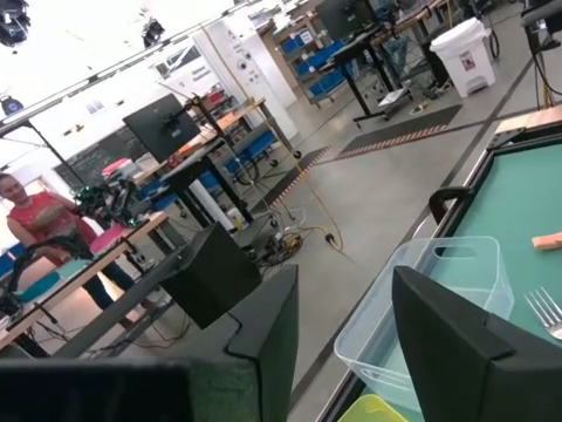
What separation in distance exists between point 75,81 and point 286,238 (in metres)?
3.35

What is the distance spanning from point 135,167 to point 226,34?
2176 mm

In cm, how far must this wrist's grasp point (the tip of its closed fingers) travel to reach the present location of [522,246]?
48.1

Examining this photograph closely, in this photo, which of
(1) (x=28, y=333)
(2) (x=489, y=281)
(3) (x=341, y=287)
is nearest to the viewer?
(2) (x=489, y=281)

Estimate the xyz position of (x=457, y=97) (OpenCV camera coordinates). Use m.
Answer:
(1.783, -1.143, 3.697)

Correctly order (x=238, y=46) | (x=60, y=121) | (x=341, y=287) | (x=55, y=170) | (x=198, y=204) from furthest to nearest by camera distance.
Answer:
(x=238, y=46), (x=60, y=121), (x=55, y=170), (x=198, y=204), (x=341, y=287)

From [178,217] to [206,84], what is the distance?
2.37 meters

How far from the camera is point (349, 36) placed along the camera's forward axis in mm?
4319

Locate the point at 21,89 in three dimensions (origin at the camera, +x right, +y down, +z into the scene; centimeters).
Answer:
(-279.4, -131.0, 432.4)

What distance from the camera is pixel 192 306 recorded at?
2395mm

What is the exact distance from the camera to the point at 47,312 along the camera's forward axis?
93.60 inches

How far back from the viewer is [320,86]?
6.04 m

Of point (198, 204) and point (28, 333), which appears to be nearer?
point (28, 333)

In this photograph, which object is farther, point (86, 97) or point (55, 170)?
point (86, 97)

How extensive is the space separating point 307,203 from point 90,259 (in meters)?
1.90

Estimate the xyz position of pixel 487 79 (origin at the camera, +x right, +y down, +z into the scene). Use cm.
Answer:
(195.6, -124.8, 342.9)

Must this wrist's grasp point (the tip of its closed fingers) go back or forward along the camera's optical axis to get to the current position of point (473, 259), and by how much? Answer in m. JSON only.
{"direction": "forward", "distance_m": 0.384}

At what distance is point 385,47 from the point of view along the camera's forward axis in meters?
4.73

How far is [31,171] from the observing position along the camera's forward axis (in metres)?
3.82

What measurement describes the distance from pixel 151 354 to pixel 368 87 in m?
4.19

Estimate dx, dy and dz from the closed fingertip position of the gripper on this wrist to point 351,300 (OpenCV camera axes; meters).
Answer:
(0.372, 0.473, 1.949)

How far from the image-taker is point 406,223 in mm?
2379

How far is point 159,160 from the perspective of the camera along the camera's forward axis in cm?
302.7

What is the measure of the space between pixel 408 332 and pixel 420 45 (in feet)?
16.31

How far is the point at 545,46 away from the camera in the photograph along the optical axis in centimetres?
92.6

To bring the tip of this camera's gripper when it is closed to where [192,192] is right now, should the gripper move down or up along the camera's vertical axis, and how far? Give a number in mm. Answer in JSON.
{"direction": "up", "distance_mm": 185}

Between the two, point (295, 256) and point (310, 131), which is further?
point (310, 131)
